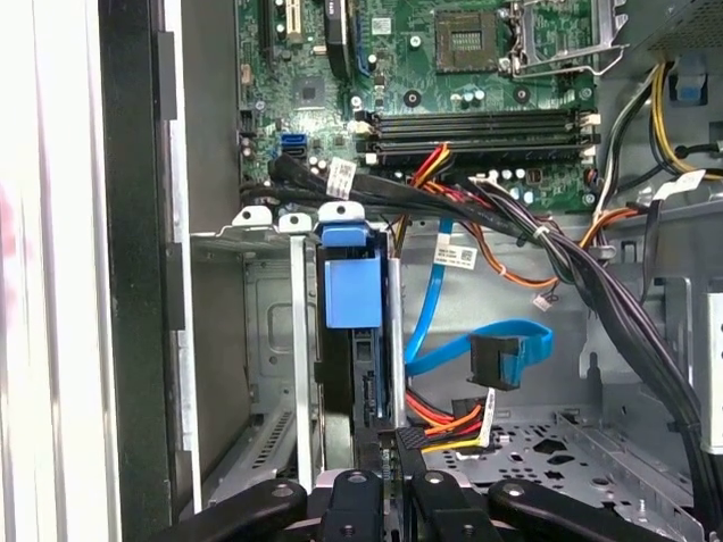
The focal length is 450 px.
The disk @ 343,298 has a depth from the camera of 17 centimeters.
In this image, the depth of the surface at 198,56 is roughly 23 centimeters.
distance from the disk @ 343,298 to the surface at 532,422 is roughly 22 centimeters
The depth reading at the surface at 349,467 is 18 centimeters.
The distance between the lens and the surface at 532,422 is 32 centimeters.
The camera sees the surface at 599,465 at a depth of 25 centimeters.
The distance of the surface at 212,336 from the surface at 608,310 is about 20 centimeters.
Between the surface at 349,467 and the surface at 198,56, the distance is 21 centimeters.
